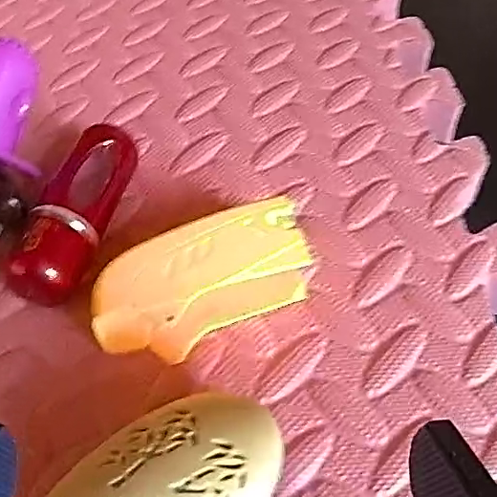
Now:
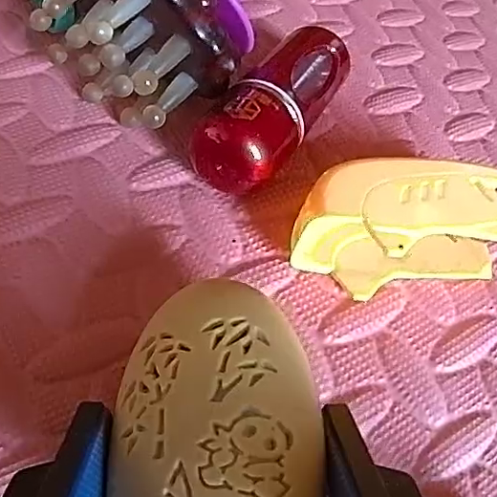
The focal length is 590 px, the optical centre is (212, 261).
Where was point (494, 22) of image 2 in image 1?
[304, 20]
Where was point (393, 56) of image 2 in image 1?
[197, 106]
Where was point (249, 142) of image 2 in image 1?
[44, 266]
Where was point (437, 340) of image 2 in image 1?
[258, 375]
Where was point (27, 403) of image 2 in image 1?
out of view
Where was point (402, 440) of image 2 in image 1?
hidden
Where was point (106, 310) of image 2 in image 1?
out of view
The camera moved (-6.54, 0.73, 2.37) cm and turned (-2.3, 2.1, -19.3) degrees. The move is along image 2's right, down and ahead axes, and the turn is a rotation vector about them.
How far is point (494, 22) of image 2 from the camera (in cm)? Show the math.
Match in image 1: (304, 20)
Lens distortion: too large to triangulate
Estimated depth ~ 25.7 cm
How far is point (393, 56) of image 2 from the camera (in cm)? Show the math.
Match in image 1: (197, 106)
Lens distortion: too large to triangulate
Estimated depth ~ 22.3 cm
